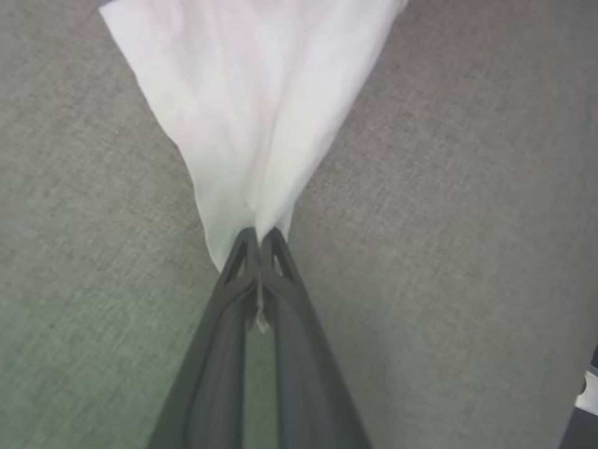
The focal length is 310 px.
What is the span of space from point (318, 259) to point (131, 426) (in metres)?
0.078

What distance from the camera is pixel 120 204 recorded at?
97 millimetres

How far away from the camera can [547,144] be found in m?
0.131

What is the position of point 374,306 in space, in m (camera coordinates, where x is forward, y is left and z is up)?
(0.108, -0.025, -0.028)

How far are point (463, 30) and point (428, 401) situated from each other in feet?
0.481

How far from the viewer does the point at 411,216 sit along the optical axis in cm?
11.4

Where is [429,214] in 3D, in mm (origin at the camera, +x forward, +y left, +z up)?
(116, -48, 4)

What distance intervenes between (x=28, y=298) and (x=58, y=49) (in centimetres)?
9.1

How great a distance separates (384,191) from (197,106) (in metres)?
0.074

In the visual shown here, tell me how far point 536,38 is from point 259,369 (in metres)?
0.179

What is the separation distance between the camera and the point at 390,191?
0.374 ft

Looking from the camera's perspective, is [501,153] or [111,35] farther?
[501,153]

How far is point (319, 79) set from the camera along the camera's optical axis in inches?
4.06

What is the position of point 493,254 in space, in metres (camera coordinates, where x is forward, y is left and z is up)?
(0.120, -0.073, -0.011)

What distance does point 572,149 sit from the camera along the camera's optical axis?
133 millimetres

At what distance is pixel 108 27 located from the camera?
105 millimetres

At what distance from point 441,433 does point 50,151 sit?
0.544 ft

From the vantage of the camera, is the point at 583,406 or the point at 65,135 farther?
the point at 583,406

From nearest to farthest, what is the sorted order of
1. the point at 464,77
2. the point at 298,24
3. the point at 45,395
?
the point at 45,395 < the point at 298,24 < the point at 464,77

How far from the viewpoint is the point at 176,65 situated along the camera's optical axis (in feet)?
0.342

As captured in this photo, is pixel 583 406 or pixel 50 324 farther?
pixel 583 406

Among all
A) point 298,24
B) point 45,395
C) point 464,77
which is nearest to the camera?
point 45,395

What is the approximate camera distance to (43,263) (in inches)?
3.56
